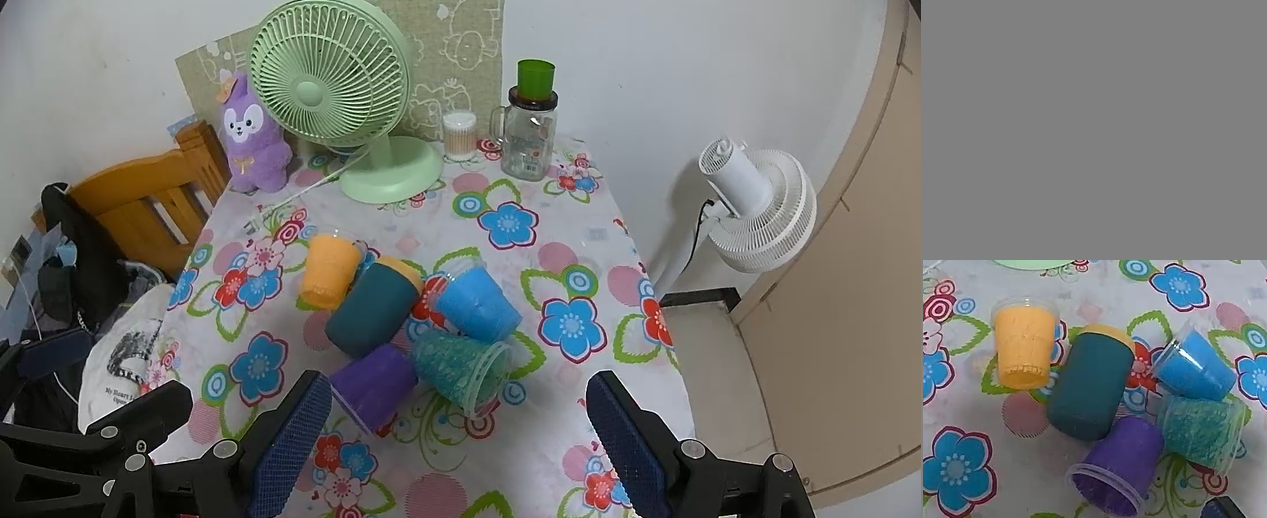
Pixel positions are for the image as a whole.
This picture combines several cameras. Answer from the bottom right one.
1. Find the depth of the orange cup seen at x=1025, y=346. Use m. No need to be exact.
0.38 m
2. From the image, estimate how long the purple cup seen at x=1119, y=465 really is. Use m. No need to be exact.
0.09 m
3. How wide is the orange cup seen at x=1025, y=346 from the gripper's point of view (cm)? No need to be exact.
6 cm
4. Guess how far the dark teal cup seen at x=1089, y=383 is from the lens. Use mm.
355 mm
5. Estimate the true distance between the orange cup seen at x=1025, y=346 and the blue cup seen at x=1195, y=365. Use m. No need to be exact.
0.17 m
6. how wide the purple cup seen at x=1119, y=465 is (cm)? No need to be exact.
6 cm
